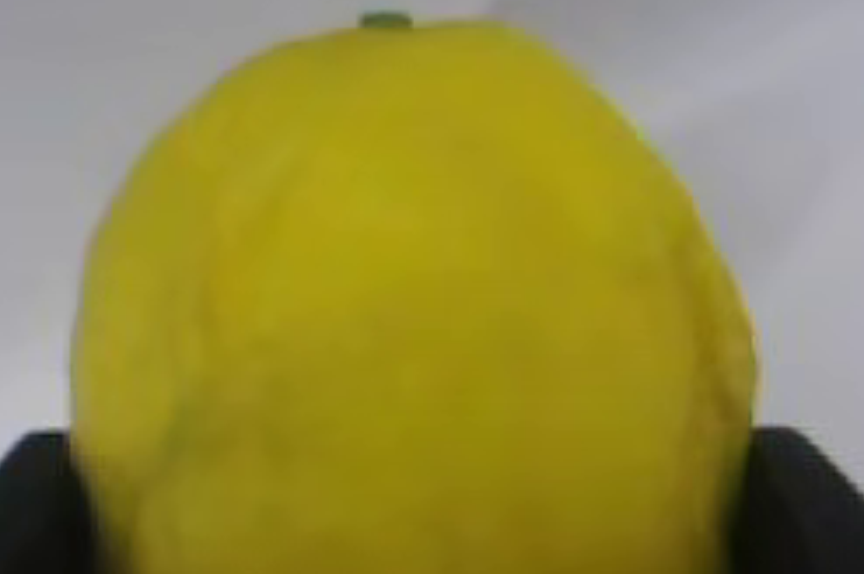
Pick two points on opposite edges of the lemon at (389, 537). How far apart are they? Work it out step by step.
Physical size ≈ 3.9 cm
Endpoints: (99, 537), (725, 537)
Apparent size = 725 - 99 = 626 px
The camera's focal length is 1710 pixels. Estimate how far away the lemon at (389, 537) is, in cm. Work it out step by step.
Distance = focal length × physical size / apparent size = 1710 × 3.9 / 626 = 10.7 cm
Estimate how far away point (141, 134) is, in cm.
15.4
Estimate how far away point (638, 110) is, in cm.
15.4
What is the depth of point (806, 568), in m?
0.096
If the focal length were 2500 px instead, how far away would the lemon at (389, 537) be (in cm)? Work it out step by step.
Distance = focal length × physical size / apparent size = 2500 × 3.9 / 626 = 15.6 cm
